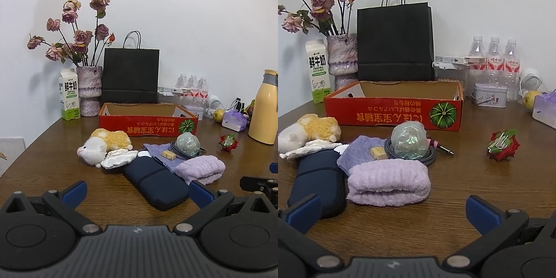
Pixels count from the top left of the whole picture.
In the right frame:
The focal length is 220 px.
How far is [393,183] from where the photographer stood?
9.65 inches

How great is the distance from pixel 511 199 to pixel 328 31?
30.75 inches

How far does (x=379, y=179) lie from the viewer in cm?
24.8

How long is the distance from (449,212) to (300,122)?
329 millimetres

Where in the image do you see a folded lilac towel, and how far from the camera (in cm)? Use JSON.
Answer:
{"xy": [387, 183], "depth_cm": 24.5}

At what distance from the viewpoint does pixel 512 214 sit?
8.6 cm

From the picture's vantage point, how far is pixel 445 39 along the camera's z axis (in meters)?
0.73

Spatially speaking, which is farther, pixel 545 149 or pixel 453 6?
pixel 453 6

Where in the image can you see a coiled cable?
(428, 159)

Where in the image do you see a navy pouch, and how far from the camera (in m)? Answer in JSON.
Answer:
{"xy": [319, 183], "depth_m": 0.258}

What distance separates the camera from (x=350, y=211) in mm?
253

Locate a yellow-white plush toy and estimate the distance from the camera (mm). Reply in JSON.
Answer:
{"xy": [307, 130], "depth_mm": 394}

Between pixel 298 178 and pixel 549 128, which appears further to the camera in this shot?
pixel 549 128

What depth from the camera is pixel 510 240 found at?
7.1 centimetres

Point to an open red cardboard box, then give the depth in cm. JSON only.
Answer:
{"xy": [393, 112], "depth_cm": 48.2}

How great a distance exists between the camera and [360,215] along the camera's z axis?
24.8 centimetres

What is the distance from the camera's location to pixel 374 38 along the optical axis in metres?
0.67

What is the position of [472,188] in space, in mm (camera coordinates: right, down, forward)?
(78, 69, 297)

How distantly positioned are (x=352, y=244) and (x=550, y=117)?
551mm

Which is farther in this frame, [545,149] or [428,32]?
[428,32]

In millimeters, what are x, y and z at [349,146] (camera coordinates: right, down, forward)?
(-115, 12, 367)

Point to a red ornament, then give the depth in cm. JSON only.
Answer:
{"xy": [502, 145], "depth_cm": 35.4}

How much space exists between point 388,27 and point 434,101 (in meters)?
0.37
